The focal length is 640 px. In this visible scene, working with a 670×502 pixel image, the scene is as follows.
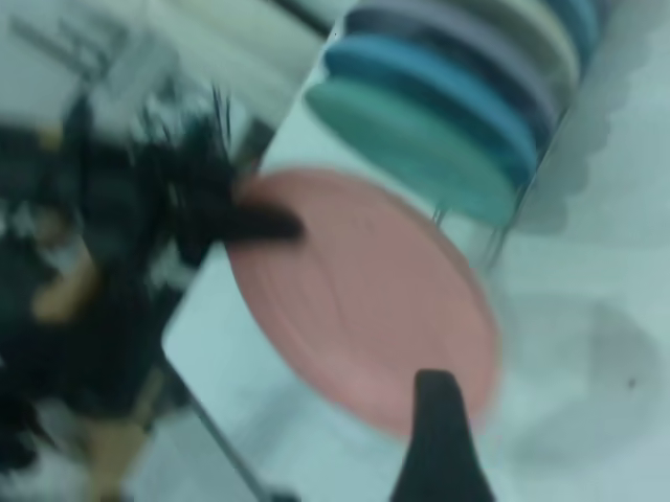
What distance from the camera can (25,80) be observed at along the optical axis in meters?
1.70

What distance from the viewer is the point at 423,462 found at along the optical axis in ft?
0.30

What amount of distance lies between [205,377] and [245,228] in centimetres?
47.6

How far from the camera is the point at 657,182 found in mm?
458

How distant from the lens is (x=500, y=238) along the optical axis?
0.55 metres

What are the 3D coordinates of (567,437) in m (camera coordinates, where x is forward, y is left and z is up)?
(0.436, -0.162, -0.123)

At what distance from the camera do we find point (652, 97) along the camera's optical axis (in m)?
0.49

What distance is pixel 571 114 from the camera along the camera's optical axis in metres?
0.54

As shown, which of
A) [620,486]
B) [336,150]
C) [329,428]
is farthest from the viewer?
[336,150]

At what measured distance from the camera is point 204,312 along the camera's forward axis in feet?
3.05

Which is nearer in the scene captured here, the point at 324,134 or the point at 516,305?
the point at 516,305

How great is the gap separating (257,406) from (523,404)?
1.151 ft

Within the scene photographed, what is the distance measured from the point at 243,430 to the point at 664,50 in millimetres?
561

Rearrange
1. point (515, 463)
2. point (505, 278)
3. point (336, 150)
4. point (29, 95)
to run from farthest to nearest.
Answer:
point (29, 95) → point (336, 150) → point (505, 278) → point (515, 463)

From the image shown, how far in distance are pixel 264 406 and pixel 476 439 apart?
0.978 ft

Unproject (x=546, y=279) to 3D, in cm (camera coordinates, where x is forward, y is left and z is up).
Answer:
(49.8, -16.9, -1.8)

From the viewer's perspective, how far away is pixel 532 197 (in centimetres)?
54.2

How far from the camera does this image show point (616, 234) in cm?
46.7

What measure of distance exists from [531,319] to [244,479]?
1.18 metres

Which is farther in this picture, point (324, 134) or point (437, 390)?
point (324, 134)

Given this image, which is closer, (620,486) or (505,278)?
(620,486)

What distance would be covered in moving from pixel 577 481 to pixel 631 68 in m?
0.32

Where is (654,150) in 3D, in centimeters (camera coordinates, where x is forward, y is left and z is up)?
(47.0, -23.8, 7.8)
